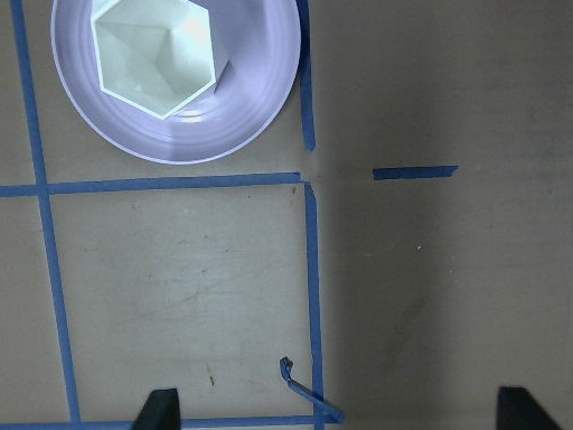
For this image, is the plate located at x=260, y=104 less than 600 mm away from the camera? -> yes
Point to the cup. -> x=151, y=47
